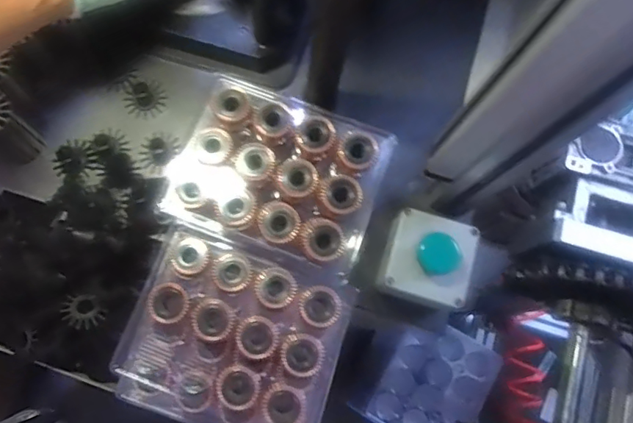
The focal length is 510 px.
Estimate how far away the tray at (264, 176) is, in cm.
49.2
